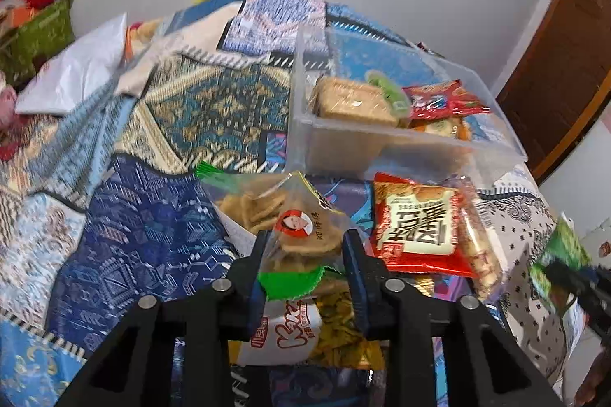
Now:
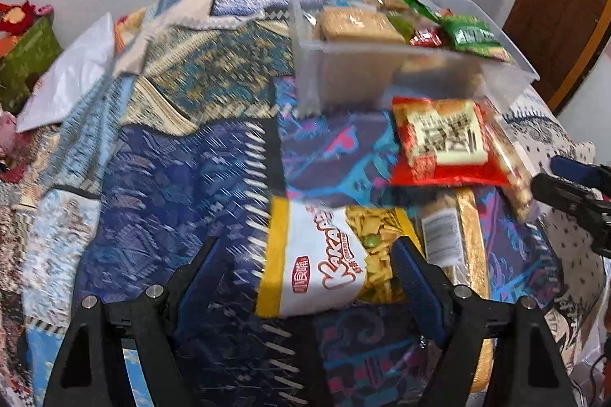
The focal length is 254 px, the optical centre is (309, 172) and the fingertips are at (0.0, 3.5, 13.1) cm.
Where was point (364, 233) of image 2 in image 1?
[322, 304]
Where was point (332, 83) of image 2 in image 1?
[319, 154]
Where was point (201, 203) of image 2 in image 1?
[181, 248]
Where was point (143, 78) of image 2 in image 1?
[143, 103]
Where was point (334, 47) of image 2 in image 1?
[325, 123]
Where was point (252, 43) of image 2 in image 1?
[253, 88]
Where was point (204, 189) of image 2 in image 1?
[185, 236]
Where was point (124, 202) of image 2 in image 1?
[109, 233]
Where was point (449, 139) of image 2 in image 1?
[420, 229]
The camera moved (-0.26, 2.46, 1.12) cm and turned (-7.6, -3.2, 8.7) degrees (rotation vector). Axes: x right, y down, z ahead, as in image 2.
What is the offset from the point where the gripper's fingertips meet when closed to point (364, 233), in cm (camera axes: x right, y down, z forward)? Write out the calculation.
Same point in image 1: (322, 304)
Lens distortion: too large to triangulate
Depth ≈ 13.1 cm
Right of the camera ≈ 3.0 cm
Down from the camera ≈ 3.3 cm
From the fingertips = (right, down, depth) − fingertips = (3.0, 3.3, 13.1) − (0.0, 3.5, 13.1) = (3.0, -0.2, 0.0) cm
Would closing now pinch that exact spot? maybe
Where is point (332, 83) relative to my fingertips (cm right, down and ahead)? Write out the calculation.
Same point in image 1: (319, 154)
Lens distortion: too large to triangulate
Depth ≈ 17.9 cm
Right of the camera ≈ 1.7 cm
Down from the camera ≈ -6.6 cm
From the fingertips = (right, down, depth) − fingertips = (1.7, -6.6, 17.9) − (0.0, 3.5, 13.1) = (1.7, -10.1, 4.8) cm
Would closing now pinch that exact spot? no
